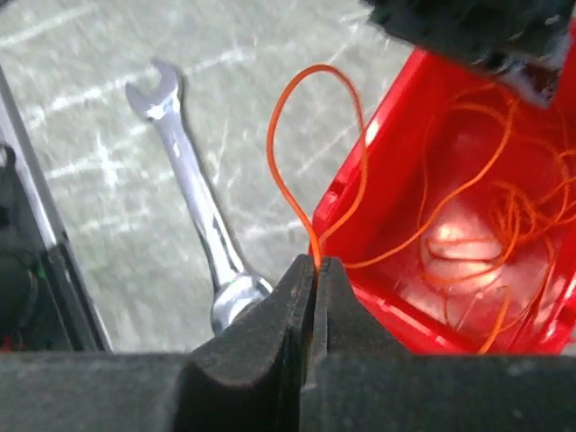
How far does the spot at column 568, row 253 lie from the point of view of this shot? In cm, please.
Around 25.6 centimetres
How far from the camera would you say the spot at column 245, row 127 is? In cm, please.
Around 35.5 centimetres
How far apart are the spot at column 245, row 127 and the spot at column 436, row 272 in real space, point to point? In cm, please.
Around 16.3 centimetres
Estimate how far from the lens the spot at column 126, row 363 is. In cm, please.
Around 3.5 centimetres
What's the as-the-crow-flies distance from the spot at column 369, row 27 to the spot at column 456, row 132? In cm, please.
Around 9.8 centimetres
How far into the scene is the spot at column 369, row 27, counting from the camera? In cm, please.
Around 33.8 centimetres
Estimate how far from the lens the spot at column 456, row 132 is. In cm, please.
Around 30.0 centimetres
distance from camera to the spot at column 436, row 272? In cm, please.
Around 28.9 centimetres
